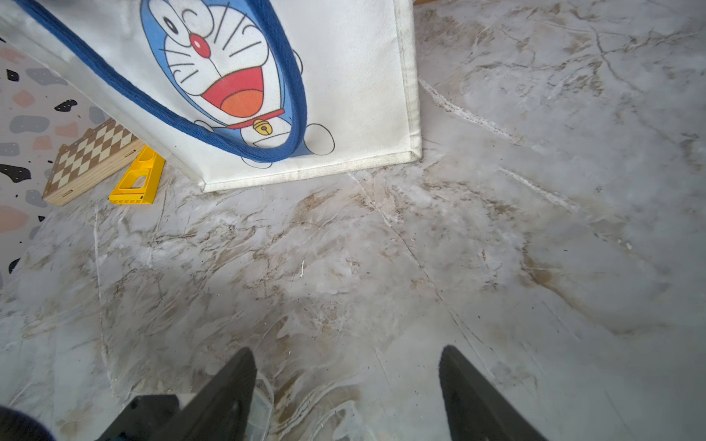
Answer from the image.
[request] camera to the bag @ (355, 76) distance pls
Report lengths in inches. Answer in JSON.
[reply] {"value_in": 8.1}
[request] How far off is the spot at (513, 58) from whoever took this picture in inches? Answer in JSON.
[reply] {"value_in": 11.3}
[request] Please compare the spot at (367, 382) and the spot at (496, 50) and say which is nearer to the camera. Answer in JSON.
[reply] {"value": "spot at (367, 382)"}
